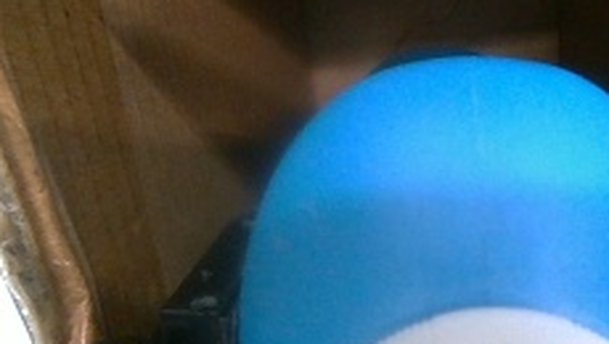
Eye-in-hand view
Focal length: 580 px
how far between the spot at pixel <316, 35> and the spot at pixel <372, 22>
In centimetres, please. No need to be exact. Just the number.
2

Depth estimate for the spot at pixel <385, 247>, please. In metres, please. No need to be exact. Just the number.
0.07

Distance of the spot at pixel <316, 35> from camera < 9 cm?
nope

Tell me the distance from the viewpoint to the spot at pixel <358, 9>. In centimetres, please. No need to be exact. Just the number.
22

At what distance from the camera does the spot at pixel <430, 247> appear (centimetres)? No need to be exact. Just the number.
7

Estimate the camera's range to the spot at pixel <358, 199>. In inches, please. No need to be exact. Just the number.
3

